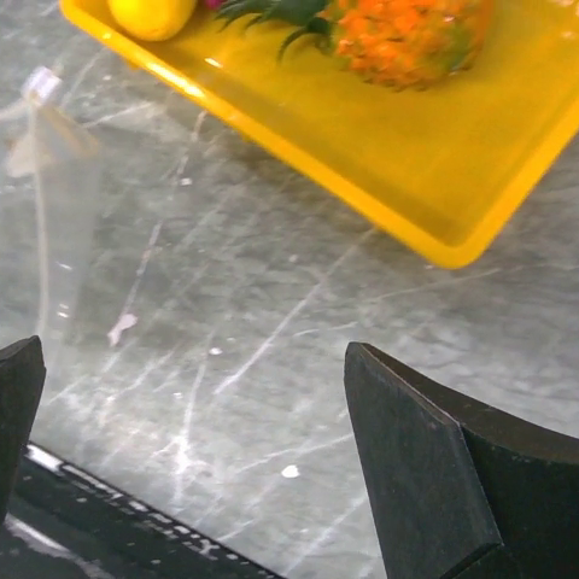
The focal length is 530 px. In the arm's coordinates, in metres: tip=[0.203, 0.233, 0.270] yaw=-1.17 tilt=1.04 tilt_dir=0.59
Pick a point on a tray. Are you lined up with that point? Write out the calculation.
Tray: pixel (432, 157)
Going straight down, the gripper lands at: (311, 357)
Gap right in the image ≈ 0.092 m
Gap up in the image ≈ 0.147 m
Image right, in the arm's axes = (cos(yaw), sin(yaw)) = (cos(-1.17), sin(-1.17)) = (0.390, -0.921)
Image up, in the arm's axes = (-sin(yaw), cos(yaw)) = (0.921, 0.390)
Move = gap right * image right + gap up * image up = 0.092 * (0.390, -0.921) + 0.147 * (0.921, 0.390) = (0.171, -0.027) m
Target = tip + move = (0.203, 0.233) + (0.171, -0.027) = (0.374, 0.206) m
Distance to move = sqrt(0.171^2 + (-0.027)^2) = 0.173 m
Lined up (within 0.02 m)? 0.173 >= 0.02, so no
